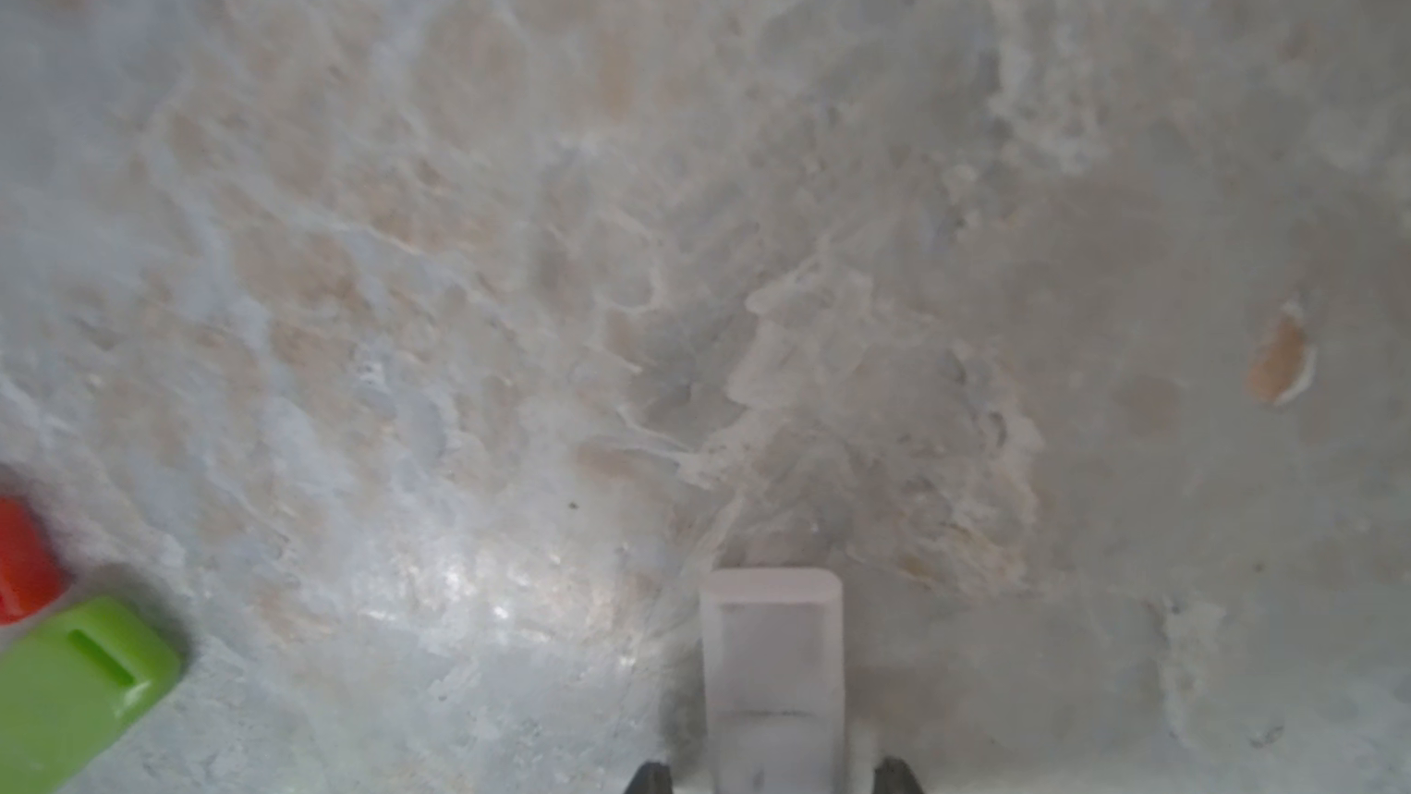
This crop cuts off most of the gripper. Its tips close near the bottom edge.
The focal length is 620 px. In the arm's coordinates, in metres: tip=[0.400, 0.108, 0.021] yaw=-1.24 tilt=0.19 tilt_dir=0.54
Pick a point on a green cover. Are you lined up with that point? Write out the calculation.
Green cover: at (91, 667)
Spot straight below the gripper: (774, 789)
Gap right in the image ≈ -0.102 m
Gap up in the image ≈ 0.018 m
Image right, in the arm's axes = (cos(yaw), sin(yaw)) = (cos(-1.24), sin(-1.24)) = (0.325, -0.946)
Image up, in the arm's axes = (-sin(yaw), cos(yaw)) = (0.946, 0.325)
Move = gap right * image right + gap up * image up = -0.102 * (0.325, -0.946) + 0.018 * (0.946, 0.325) = (-0.016, 0.102) m
Goal = tip + move = (0.400, 0.108) + (-0.016, 0.102) = (0.384, 0.210) m
Distance to move = sqrt((-0.016)^2 + 0.102^2) = 0.103 m
Lined up (within 0.02 m)? 0.103 >= 0.02, so no
